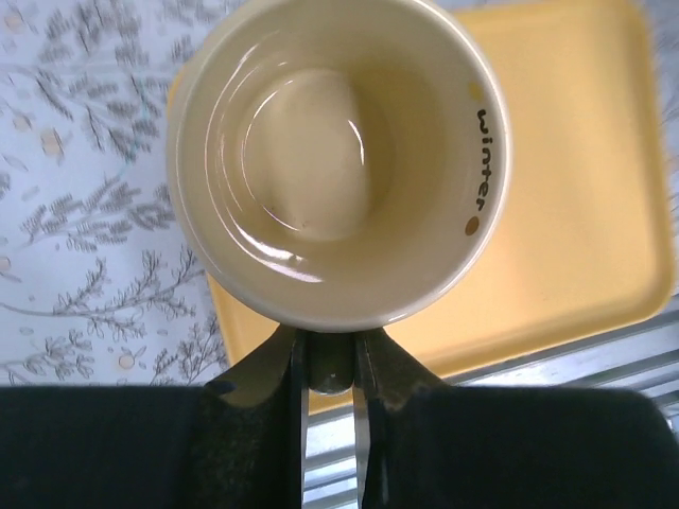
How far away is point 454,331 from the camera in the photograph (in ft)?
0.904

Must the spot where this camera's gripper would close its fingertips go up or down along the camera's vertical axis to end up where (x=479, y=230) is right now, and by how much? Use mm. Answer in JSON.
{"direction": "up", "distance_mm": 26}

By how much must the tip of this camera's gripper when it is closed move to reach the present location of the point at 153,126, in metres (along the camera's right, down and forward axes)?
(-0.107, -0.097, 0.091)

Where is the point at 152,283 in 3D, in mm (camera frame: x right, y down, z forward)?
(-115, 14, 248)

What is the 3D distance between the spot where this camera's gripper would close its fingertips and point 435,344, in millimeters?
146

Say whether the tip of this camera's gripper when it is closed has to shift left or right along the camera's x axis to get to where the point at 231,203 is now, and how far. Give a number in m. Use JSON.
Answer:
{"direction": "left", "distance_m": 0.028}

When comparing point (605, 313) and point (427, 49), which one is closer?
point (427, 49)

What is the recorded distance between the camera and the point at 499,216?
101 millimetres

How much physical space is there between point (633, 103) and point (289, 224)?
27.7 centimetres

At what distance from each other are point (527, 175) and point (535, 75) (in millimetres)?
65

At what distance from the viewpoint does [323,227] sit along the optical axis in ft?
0.458

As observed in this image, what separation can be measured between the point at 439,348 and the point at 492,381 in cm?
4.9

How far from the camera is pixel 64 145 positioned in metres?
0.235

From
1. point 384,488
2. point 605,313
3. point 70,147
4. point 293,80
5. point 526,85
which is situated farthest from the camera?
point 605,313

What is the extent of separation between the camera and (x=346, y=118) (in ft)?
0.432

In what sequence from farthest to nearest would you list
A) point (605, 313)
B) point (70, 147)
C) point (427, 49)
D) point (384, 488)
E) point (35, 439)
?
point (605, 313) > point (70, 147) > point (427, 49) > point (384, 488) > point (35, 439)

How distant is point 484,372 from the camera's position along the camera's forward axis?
0.284 m

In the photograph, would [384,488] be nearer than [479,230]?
Yes

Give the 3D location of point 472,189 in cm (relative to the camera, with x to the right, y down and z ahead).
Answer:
(3.4, -1.9, 10.8)

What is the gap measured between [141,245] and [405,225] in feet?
0.599

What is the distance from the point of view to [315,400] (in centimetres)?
26.2

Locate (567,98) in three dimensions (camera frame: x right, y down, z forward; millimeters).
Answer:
(151, -109, 274)

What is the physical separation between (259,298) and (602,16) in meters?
0.310

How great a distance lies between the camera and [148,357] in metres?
0.251

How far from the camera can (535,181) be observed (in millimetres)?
275

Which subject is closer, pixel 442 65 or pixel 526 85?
pixel 442 65

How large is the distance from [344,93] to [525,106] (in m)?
0.192
